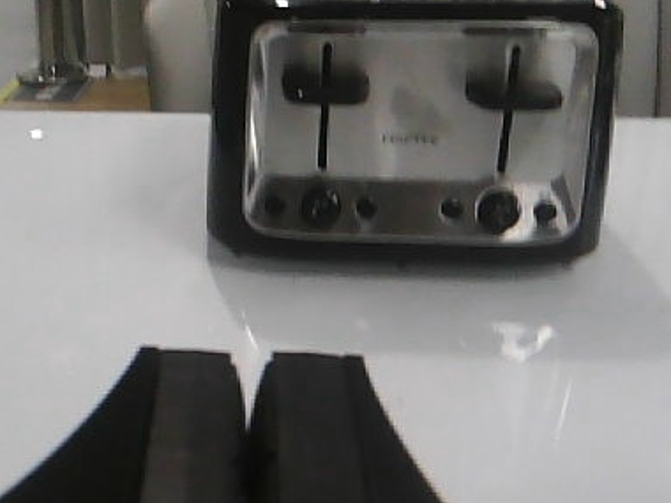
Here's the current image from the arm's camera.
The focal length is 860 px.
The point at 126,179 sits 28.8 in from the camera.
The point at 348,115 sits 21.6 in from the camera.
The point at 168,217 sits 26.1 in from the camera.
The point at 223,493 sits 3.4 in from the camera.
The point at 461,29 sits 20.8 in from the camera.
The point at 285,383 sits 4.3 in from the camera.
